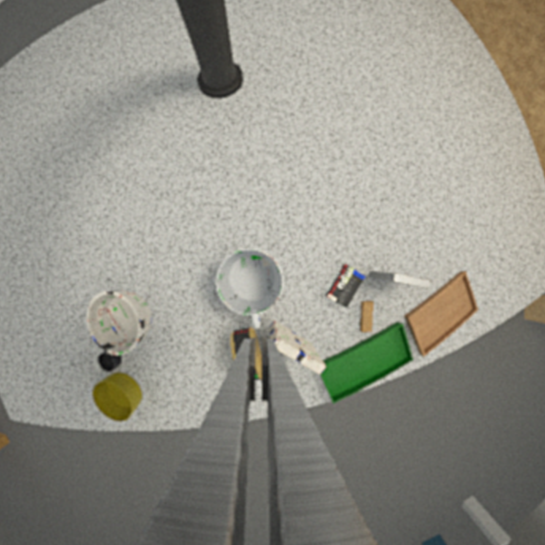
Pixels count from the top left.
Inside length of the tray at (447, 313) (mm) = 152 millimeters
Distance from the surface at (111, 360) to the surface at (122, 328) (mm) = 73 millimeters
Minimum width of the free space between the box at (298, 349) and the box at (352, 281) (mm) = 80 millimeters
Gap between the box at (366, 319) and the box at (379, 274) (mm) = 38 millimeters
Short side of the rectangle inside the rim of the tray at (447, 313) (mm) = 85 millimeters
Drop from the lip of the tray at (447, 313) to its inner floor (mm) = 15 millimeters
